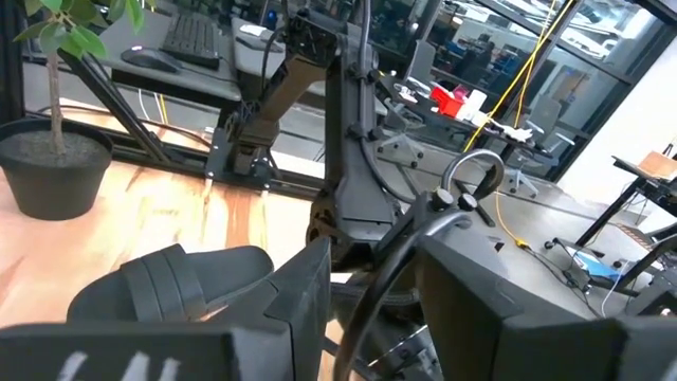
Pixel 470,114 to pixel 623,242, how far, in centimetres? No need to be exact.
282 centimetres
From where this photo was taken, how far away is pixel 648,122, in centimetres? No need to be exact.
461 centimetres
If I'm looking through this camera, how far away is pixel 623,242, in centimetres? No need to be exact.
391 centimetres
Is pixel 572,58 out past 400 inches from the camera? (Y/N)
N
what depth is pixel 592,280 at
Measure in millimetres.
2878 millimetres
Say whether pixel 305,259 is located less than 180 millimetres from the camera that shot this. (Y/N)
Y
